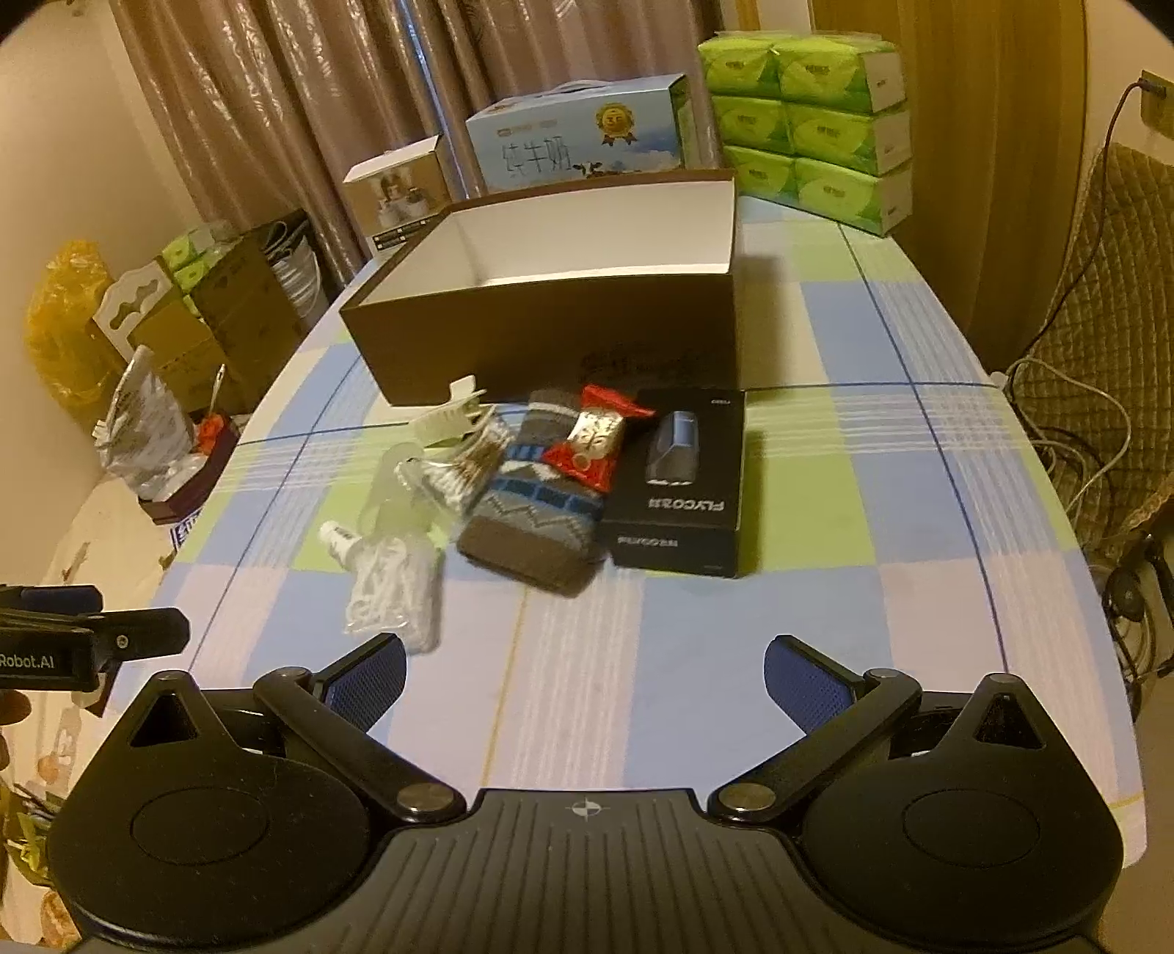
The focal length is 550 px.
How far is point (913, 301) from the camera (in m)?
0.461
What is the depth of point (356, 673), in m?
0.101
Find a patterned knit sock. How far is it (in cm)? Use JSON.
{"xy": [532, 528], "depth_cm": 34.3}
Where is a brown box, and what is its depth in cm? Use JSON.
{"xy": [593, 279], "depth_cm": 36.0}
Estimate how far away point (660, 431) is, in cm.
35.7
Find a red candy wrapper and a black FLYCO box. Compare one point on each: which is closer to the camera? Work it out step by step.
Red candy wrapper: pixel (588, 455), depth ≈ 34.4 cm
Black FLYCO box: pixel (670, 511), depth ≈ 31.1 cm
Comparison: 31.1 < 34.4
Answer: black FLYCO box
